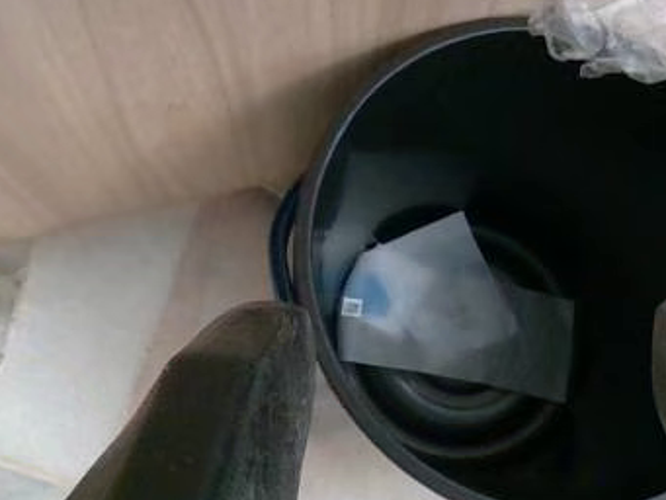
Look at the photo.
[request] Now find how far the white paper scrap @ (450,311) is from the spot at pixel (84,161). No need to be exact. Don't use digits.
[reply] Thirty-two centimetres
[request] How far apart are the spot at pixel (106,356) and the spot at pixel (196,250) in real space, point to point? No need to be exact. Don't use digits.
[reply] Twelve centimetres
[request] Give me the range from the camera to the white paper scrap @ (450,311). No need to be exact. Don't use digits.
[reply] Sixty-eight centimetres
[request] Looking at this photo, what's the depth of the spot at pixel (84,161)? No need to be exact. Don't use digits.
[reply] Fifty-three centimetres
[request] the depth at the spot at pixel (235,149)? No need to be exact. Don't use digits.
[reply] Fifty-seven centimetres
